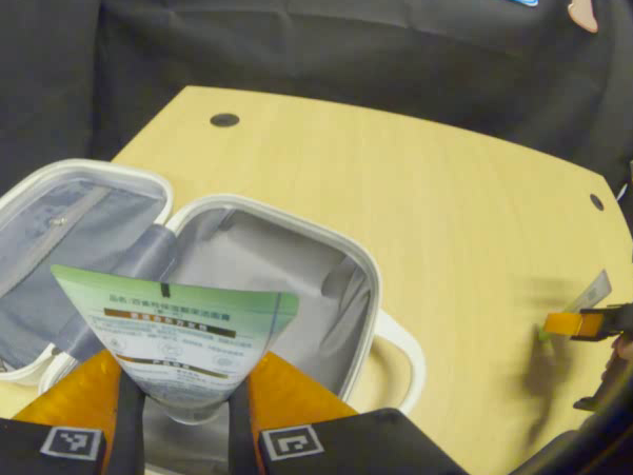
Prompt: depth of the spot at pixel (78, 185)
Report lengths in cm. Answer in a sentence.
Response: In camera coordinates, the spot at pixel (78, 185) has a depth of 36.9 cm.

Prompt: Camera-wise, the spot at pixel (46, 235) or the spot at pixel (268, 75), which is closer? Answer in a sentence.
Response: Looking at the spot at pixel (46, 235) and the spot at pixel (268, 75), the camera sits closer to the spot at pixel (46, 235).

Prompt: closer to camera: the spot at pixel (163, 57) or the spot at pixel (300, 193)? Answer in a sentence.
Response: Between the spot at pixel (163, 57) and the spot at pixel (300, 193), the lens is nearest to the spot at pixel (300, 193).

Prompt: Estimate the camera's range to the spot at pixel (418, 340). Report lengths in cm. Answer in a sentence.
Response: The photo places the spot at pixel (418, 340) at a depth of 39.1 cm.

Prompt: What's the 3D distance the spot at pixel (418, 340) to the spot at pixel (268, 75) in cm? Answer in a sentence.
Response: The direct distance between the spot at pixel (418, 340) and the spot at pixel (268, 75) works out to 88.0 cm.

